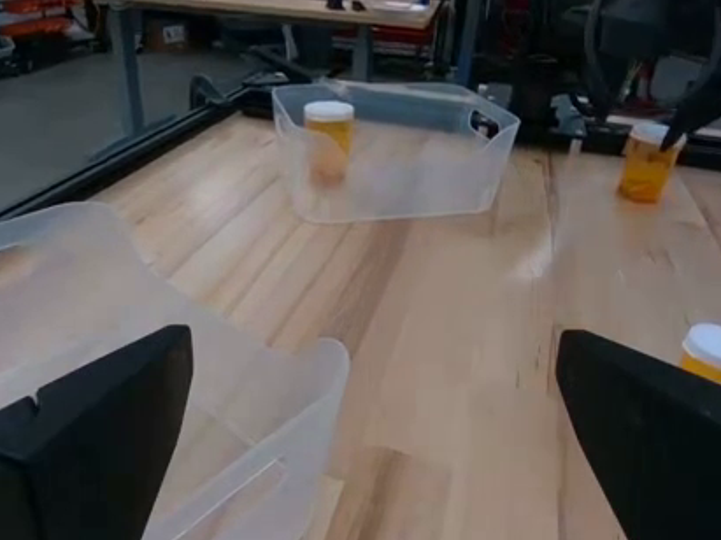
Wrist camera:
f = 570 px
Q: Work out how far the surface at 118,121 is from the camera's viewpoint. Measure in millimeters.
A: around 3200 millimeters
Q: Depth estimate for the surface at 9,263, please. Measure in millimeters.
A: around 371 millimeters
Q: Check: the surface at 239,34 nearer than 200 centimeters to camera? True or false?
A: false
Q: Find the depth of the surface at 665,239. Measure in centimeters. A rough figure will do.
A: around 49 centimeters
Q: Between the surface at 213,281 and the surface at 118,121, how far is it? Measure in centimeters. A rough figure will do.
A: around 322 centimeters
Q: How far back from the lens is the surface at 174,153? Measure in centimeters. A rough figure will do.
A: around 58 centimeters
